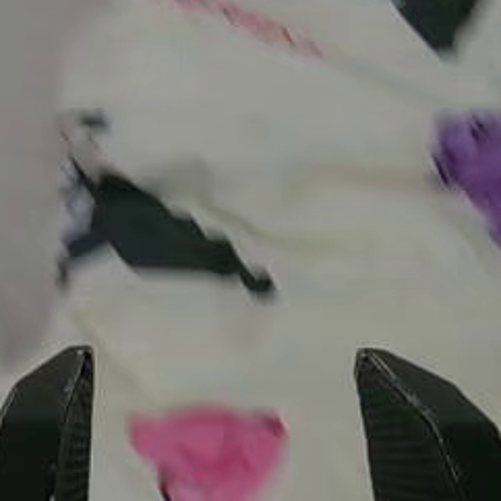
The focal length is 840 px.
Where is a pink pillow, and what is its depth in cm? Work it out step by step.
Pixel: (214, 458)
Edges: (152, 465), (276, 465)
Apparent span = 276 − 152 = 124 px
Real span ≈ 5.4 cm
Depth = focal length × real span / apparent span = 840 × 5.4 / 124 = 36.6 cm
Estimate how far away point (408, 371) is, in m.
0.100
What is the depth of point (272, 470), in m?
0.363
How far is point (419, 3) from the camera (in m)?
0.650
